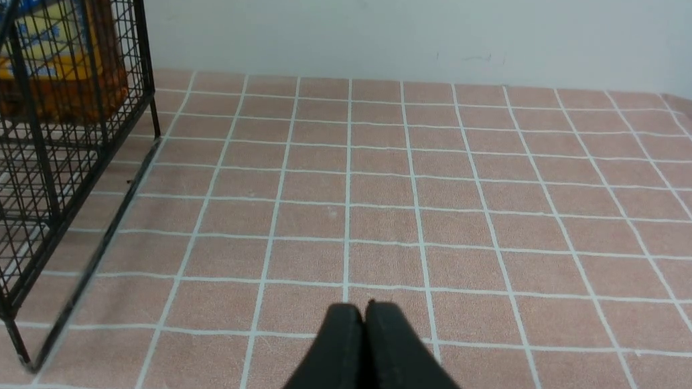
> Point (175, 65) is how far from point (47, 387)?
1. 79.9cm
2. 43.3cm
2
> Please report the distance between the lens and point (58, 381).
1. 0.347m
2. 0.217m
1
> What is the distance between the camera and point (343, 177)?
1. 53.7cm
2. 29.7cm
1
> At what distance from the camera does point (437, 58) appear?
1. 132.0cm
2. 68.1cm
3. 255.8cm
2
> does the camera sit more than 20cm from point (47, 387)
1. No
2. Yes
2
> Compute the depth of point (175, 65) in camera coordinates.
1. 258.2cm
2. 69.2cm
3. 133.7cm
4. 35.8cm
2
